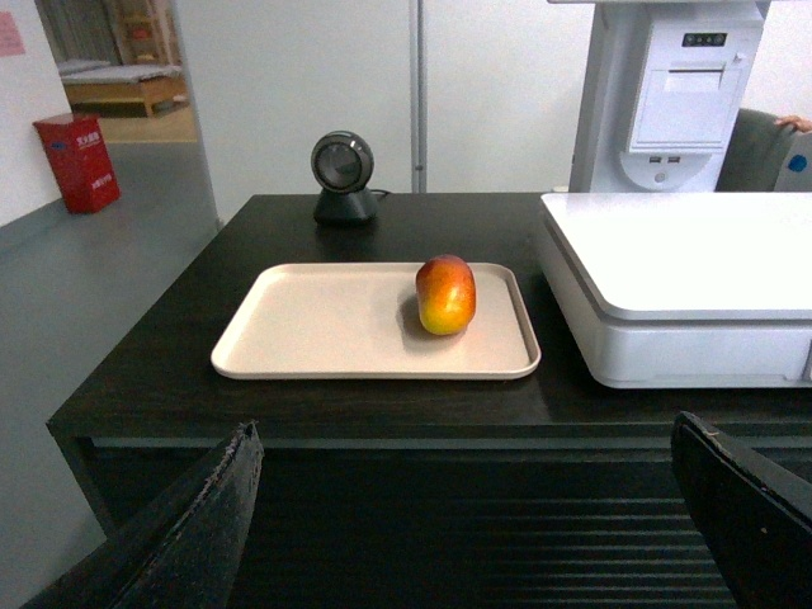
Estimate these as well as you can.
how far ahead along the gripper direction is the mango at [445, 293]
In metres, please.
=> Roughly 0.356 metres.
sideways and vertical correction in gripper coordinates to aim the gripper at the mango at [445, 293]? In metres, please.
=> You'd move 0.019 metres right and 0.160 metres down.
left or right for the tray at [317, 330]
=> Left, that's it.
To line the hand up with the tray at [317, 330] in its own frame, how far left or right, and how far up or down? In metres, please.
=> Go 0.110 metres left and 0.207 metres down.
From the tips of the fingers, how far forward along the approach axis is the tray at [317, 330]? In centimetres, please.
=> 36.7 centimetres along the approach axis.
